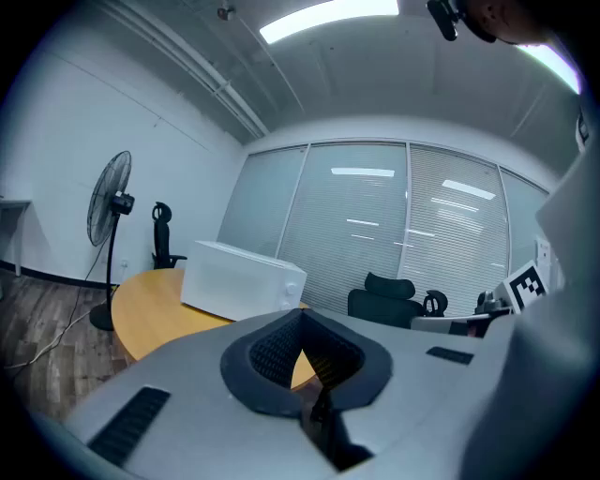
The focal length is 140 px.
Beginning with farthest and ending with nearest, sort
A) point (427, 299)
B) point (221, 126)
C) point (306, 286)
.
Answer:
point (221, 126)
point (306, 286)
point (427, 299)

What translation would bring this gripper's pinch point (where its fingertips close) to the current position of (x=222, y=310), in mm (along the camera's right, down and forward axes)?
(-292, 211, 335)

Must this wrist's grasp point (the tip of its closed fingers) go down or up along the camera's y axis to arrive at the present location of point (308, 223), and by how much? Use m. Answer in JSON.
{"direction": "up", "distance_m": 0.195}

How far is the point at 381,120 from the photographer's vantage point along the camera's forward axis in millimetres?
1247

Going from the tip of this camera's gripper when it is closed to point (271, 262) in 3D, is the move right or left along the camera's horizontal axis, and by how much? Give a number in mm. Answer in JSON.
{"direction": "left", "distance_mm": 127}

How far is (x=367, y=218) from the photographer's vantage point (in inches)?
44.91

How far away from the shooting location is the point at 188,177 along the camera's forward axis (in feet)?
4.84

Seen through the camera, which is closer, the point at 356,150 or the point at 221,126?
the point at 356,150

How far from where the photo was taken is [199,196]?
1633mm

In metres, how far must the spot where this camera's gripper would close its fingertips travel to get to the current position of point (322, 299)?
1.16

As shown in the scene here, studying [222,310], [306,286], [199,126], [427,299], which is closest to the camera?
[222,310]

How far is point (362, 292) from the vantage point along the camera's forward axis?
0.84 m

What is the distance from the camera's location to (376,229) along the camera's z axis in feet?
3.60

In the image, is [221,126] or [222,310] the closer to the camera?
[222,310]

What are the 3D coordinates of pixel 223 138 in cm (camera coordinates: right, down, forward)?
(-120.8, -156.8, 178.5)

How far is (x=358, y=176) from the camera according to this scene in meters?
1.25

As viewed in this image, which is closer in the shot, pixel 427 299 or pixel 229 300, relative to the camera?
pixel 229 300

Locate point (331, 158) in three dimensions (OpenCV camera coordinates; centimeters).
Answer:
(33.2, -86.6, 140.9)

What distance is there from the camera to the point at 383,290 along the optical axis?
0.82 m

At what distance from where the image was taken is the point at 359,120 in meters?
1.36

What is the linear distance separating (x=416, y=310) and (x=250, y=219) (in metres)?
1.80

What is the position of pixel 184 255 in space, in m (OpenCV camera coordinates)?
(-1.514, 0.224, 1.532)

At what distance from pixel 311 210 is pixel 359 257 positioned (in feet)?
2.06

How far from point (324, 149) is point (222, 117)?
176.3 centimetres

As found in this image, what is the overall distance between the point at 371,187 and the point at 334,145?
69.6 cm

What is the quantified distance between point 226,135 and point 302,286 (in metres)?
2.53

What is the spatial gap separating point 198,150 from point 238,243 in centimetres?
142.9
